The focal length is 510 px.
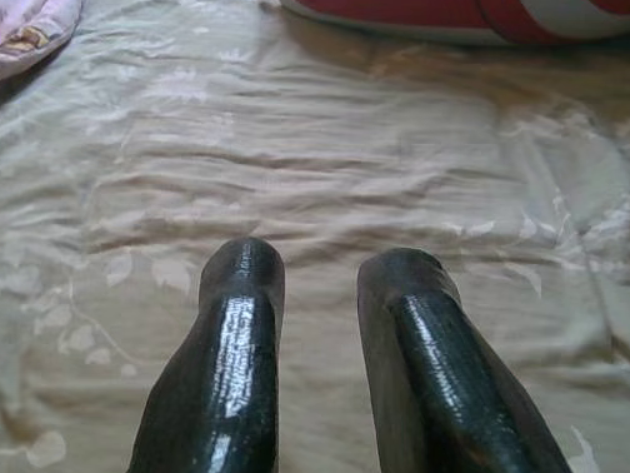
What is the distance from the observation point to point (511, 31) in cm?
68.7

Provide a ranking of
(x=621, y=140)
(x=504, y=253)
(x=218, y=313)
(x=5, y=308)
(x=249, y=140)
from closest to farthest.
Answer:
(x=218, y=313)
(x=5, y=308)
(x=504, y=253)
(x=249, y=140)
(x=621, y=140)

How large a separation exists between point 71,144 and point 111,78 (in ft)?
0.469

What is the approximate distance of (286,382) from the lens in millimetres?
318

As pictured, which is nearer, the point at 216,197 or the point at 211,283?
the point at 211,283

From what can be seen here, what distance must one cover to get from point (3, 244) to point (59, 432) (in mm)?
174

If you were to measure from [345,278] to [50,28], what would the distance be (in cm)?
50.5

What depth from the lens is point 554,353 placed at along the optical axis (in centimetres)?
35.8

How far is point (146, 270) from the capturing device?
0.375m

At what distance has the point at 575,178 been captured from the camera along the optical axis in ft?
1.684

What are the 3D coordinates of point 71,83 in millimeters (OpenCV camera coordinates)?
(-280, -176, 564)

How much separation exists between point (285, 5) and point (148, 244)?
511 millimetres

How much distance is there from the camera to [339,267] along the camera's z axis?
1.307ft

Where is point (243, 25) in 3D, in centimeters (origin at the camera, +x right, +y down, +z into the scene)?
(-10.5, -30.4, 72.6)

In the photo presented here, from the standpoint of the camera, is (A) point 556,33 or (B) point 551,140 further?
(A) point 556,33

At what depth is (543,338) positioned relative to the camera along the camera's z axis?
1.203ft

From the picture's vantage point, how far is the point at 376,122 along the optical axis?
0.570 meters

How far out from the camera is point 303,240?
416 mm

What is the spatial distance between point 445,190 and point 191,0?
539mm

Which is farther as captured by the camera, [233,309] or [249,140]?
[249,140]

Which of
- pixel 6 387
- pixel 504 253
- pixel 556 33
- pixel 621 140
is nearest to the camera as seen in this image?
pixel 6 387

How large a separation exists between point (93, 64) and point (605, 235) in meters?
0.583

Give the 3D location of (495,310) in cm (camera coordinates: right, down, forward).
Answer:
(13.3, 5.5, 38.1)
